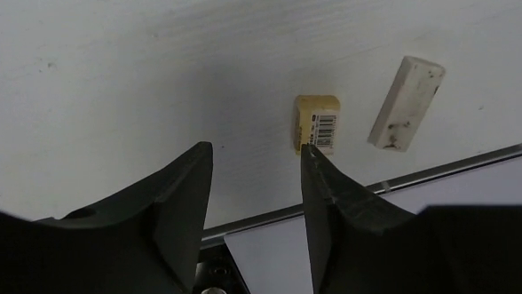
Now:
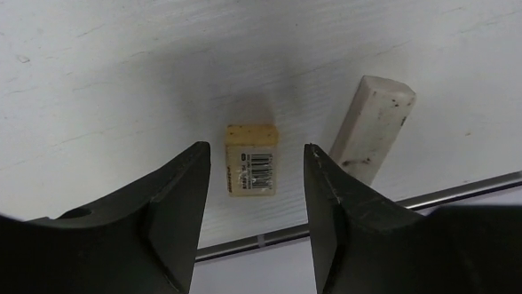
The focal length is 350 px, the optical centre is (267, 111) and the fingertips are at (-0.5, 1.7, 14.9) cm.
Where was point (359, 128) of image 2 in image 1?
[401, 97]
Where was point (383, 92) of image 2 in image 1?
[422, 66]
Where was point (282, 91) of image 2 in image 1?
[342, 67]
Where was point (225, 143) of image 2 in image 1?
[299, 106]
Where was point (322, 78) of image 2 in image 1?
[373, 57]
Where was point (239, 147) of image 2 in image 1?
[311, 109]
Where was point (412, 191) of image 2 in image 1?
[438, 159]
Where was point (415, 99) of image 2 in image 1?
[444, 72]
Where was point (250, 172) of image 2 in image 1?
[317, 132]
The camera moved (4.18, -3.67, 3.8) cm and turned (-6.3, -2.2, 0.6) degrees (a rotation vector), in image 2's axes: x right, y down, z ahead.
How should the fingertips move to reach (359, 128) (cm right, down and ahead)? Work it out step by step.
In image 1: (401, 97)
Lens distortion: small
Without the rotation = (401, 97) rotated by (6.3, 2.2, -0.6) degrees = (418, 56)
Parallax in y = 56 - 128 = -72 px
Pixels from centre = 56 - 111 = -55 px
Depth = (focal length · move down - pixels from centre · move ahead) / parallax = (350 · (-3.67) - (-55) · 3.8) / (-72) = (-1284.5 - (-209)) / (-72) = -1075.5 / (-72) = 14.9 cm
Right of the camera = (x - centre x) · depth / focal length = (359 - 267) · 14.9 / 350 = 3.9 cm
Down from the camera = (y - centre y) · depth / focal length = (128 - 111) · 14.9 / 350 = 0.7 cm
From the fingertips = (right, down, depth) - fingertips = (3.9, 0.7, 14.9) - (-0.5, 1.7, 14.9) = (4.4, -1.0, 0.0) cm
Is that point where the fingertips would close? maybe
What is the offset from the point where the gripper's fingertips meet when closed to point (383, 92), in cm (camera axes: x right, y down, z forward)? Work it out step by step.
In image 1: (422, 66)
Lens distortion: small
Without the rotation = (422, 66) rotated by (6.3, 2.2, -0.6) degrees = (441, 23)
Parallax in y = 23 - 92 = -69 px
Pixels from centre = 23 - 111 = -88 px
Depth = (focal length · move down - pixels from centre · move ahead) / parallax = (350 · (-3.67) - (-88) · 3.8) / (-69) = (-1284.5 - (-334.4)) / (-69) = -950.1 / (-69) = 13.8 cm
Right of the camera = (x - centre x) · depth / focal length = (383 - 267) · 13.8 / 350 = 4.6 cm
Down from the camera = (y - centre y) · depth / focal length = (92 - 111) · 13.8 / 350 = -0.7 cm
From the fingertips = (right, down, depth) - fingertips = (4.6, -0.7, 13.8) - (-0.5, 1.7, 14.9) = (5.1, -2.4, -1.1) cm
Is that point where the fingertips would close? no
